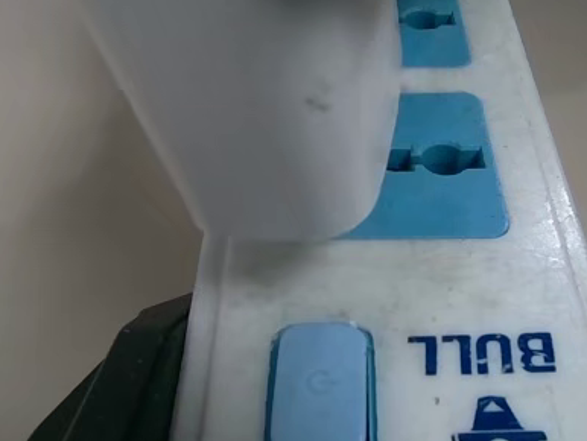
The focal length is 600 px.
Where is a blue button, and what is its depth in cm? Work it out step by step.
Pixel: (320, 399)
Edges: (271, 398), (369, 399)
Apparent size = sqrt((369 - 271)**2 + (399 - 398)**2) = 98 px
Actual size ~ 1.1 cm
Distance = focal length * actual size / apparent size = 600 * 1.1 / 98 = 6.7 cm
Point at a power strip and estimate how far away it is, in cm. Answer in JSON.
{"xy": [476, 352], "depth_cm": 7.4}
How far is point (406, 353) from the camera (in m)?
0.075
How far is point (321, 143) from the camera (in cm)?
6.3
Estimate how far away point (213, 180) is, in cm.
6.6
